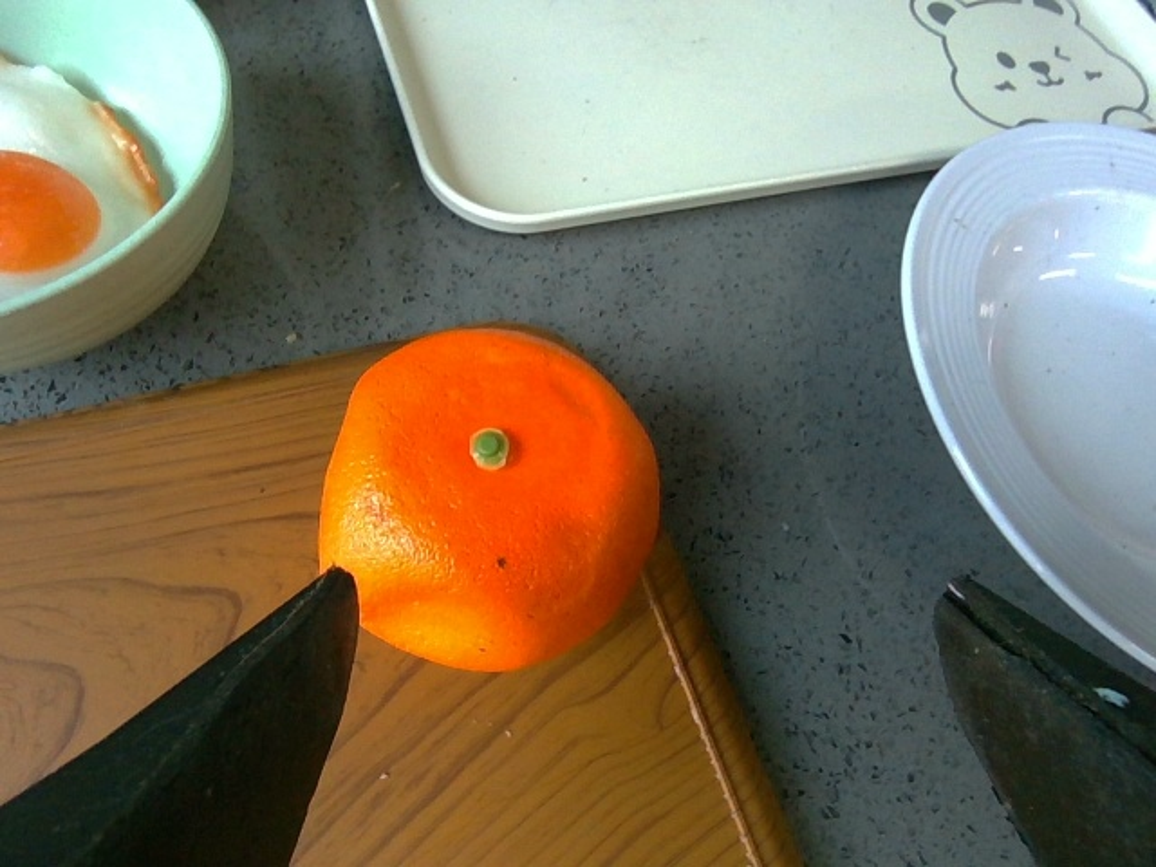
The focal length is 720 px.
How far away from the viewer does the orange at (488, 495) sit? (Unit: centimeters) Approximately 13.3 cm
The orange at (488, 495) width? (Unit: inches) Approximately 2.6 in
